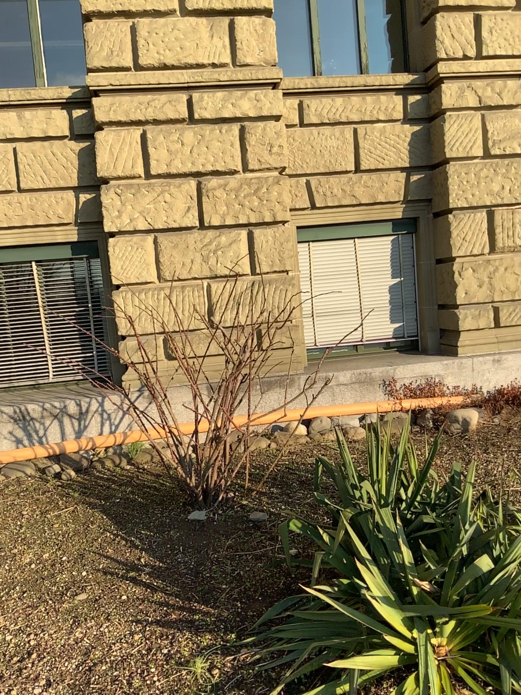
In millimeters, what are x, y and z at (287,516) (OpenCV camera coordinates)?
(173, 1076, 3521)

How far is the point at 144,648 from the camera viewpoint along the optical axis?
7.79ft

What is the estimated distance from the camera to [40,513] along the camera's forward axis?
3918mm

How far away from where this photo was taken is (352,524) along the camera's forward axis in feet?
8.19

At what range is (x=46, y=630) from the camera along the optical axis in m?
2.55

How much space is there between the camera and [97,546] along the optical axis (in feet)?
11.0

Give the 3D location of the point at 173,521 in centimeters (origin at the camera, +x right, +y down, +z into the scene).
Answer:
(-54, 114, 361)

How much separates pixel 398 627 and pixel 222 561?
1.23 metres

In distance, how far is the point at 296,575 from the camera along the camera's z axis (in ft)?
9.34

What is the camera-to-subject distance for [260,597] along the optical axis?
270 centimetres

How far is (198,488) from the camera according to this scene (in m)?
3.89

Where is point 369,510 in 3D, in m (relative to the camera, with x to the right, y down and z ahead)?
(0.46, 0.71, 2.41)

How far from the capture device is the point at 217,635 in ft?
7.95

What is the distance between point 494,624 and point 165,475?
3.03 meters
